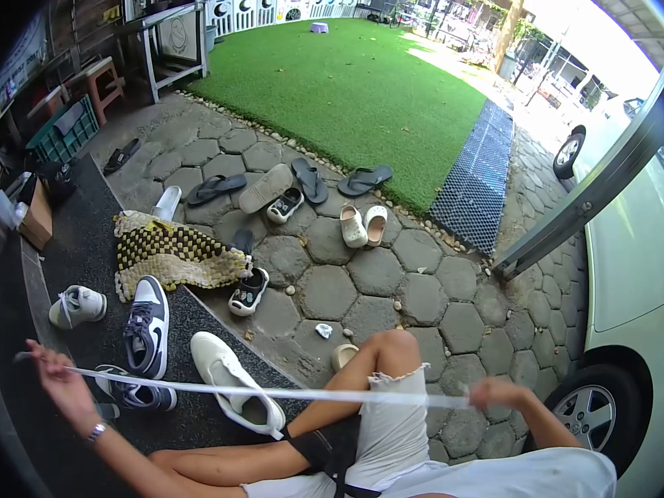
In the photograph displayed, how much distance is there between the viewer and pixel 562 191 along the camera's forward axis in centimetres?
158.0

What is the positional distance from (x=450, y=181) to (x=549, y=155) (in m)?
2.077

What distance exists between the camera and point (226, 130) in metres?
1.182

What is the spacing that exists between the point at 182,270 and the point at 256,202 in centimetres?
37.8

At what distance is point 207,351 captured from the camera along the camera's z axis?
1.635 ft

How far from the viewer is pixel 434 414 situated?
0.673 metres

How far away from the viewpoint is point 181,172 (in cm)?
101.4

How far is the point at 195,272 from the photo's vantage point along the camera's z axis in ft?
2.341

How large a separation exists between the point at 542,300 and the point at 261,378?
4.322ft

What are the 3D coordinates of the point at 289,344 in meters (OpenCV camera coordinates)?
(-0.131, 0.289, 0.736)

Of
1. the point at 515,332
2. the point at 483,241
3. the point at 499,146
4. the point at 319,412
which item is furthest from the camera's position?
the point at 499,146

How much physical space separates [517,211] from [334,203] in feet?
3.710

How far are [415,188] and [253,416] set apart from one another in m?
1.066

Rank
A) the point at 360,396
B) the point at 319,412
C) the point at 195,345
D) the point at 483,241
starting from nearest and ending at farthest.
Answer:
the point at 360,396 < the point at 319,412 < the point at 195,345 < the point at 483,241

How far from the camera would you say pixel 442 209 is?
107.7cm

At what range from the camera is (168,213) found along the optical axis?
0.865 metres

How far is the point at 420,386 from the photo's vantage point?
480 millimetres

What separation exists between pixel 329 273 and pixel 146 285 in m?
0.596

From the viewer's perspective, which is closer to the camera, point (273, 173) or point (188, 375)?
point (188, 375)

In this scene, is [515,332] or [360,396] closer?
[360,396]

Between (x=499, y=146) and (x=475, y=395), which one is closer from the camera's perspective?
(x=475, y=395)

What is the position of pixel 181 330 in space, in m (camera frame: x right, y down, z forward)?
(-0.403, 0.211, 0.571)

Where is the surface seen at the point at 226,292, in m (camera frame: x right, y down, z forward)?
(-0.334, 0.136, 0.753)
